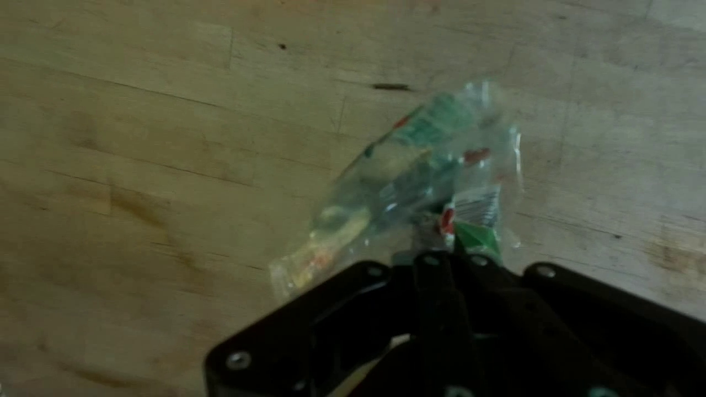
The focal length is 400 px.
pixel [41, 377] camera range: 35 centimeters
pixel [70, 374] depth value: 34 centimeters
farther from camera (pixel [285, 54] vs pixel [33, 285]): pixel [33, 285]
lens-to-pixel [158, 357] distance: 32 centimeters
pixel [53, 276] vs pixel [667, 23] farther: pixel [53, 276]
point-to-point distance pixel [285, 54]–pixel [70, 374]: 33 centimeters
